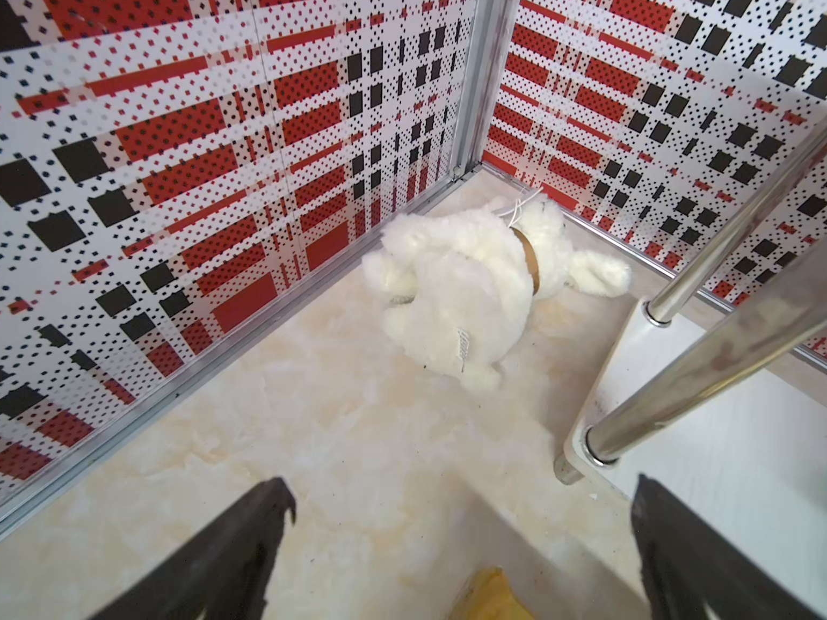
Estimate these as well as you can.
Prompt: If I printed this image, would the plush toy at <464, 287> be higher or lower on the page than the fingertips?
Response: In the image, the plush toy at <464, 287> appears higher than the fingertips.

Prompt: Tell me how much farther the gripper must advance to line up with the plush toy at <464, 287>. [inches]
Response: About 8 inches, forward only.

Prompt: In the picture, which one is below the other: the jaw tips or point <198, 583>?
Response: In the picture, point <198, 583> is below the jaw tips.

